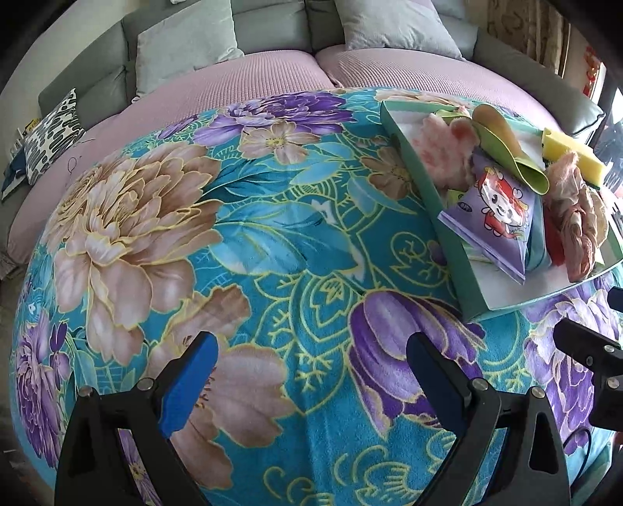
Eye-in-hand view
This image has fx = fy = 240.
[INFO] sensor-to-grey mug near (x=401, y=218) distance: not in frame
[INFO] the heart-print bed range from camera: not visible
[INFO] pink-covered sofa position in the image: (x=273, y=78)
[INFO] the surface at (x=316, y=374) depth: 12.6 cm
[INFO] the surface at (x=303, y=330) ↔ the purple cartoon packet near (x=498, y=206) distance: 14.0 cm
[INFO] the surface at (x=430, y=265) depth estimate: 14.9 cm
[INFO] the surface at (x=264, y=174)-the teal-rimmed tray near (x=452, y=249) closer to camera: the teal-rimmed tray near (x=452, y=249)
